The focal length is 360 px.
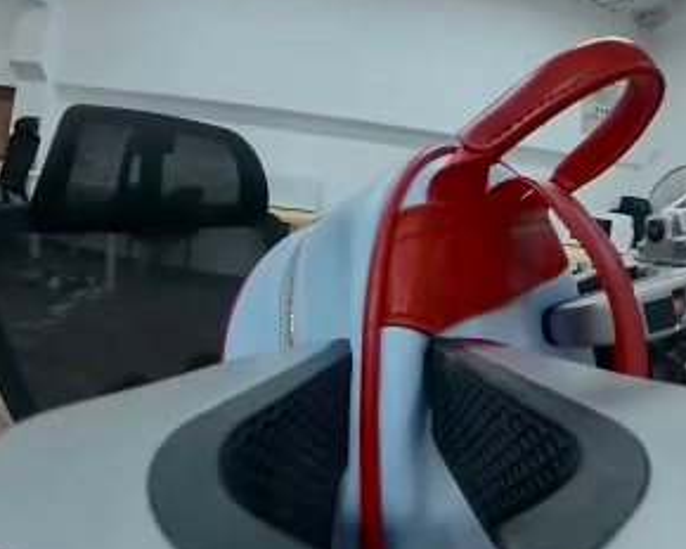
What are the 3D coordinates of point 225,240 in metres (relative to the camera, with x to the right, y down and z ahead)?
(-0.204, -0.054, 0.624)

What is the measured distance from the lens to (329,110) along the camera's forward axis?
2.618 m

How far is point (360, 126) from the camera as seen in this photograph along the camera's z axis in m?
2.689

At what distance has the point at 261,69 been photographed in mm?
2501

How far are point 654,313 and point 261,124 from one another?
9.589ft

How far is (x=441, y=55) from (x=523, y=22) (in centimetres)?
89.4

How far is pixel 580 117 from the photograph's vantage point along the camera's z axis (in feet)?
8.538

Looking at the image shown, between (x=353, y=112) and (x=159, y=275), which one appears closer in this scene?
(x=159, y=275)

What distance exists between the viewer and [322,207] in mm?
2916

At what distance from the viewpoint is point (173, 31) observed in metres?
2.375

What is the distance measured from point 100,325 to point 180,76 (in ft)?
9.108

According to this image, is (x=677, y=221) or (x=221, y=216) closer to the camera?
(x=677, y=221)

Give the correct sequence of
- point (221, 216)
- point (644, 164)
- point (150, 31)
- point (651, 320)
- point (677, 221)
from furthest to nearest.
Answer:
point (644, 164), point (150, 31), point (221, 216), point (677, 221), point (651, 320)

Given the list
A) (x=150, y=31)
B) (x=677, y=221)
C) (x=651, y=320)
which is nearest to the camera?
(x=651, y=320)

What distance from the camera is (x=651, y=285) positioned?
160mm

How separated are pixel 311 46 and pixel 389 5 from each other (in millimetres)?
739

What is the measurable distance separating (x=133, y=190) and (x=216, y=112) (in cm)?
255.5

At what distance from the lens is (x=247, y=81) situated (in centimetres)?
253.5

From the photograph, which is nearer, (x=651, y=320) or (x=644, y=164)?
(x=651, y=320)

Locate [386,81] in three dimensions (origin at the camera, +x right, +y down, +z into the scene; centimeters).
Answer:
(32.1, -152.1, 253.2)

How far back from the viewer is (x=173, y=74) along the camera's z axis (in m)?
2.500

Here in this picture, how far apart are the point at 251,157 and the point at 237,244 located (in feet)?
0.519

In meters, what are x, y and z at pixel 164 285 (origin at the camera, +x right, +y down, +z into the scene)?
(-0.274, 0.026, 0.551)
